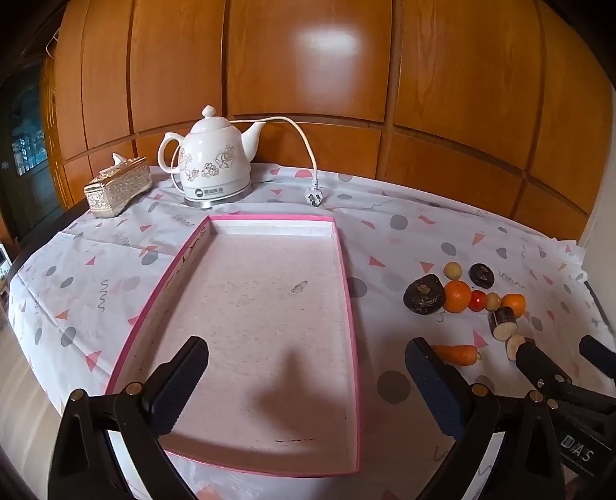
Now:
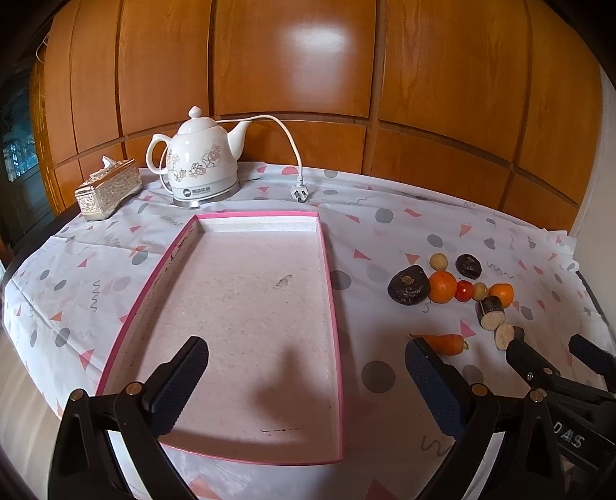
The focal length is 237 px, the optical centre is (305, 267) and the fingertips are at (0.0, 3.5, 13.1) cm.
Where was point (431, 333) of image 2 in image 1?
[445, 343]
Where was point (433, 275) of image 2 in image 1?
[448, 284]
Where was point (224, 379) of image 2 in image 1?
[237, 386]
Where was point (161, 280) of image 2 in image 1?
[172, 283]
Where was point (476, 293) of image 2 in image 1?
[488, 303]
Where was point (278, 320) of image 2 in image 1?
[294, 328]
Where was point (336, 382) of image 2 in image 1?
[353, 392]
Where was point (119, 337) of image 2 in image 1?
[128, 340]
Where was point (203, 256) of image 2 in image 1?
[216, 259]
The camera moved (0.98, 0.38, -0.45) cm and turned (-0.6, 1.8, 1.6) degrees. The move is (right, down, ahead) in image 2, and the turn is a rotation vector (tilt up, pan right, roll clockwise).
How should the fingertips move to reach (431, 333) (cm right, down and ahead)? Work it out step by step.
In image 1: (445, 343)
Lens distortion: too large to triangulate
Depth by eye ~ 21.3 cm
Right of the camera ~ 13.0 cm
Down from the camera ~ 6.7 cm
From the fingertips = (right, down, depth) - fingertips = (13.0, 6.7, 21.3) - (0.0, 3.5, 13.1) = (13.0, 3.2, 8.2) cm
If I closed now, would that point be between the fingertips? no
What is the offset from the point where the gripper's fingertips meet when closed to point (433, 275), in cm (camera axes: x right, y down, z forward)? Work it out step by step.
In image 1: (448, 284)
Lens distortion: too large to triangulate
Depth by eye ~ 24.9 cm
Right of the camera ~ 15.0 cm
Down from the camera ~ 0.9 cm
From the fingertips = (right, down, depth) - fingertips = (15.0, 0.9, 24.9) - (0.0, 3.5, 13.1) = (15.0, -2.6, 11.8) cm
If I closed now, would that point be between the fingertips? no
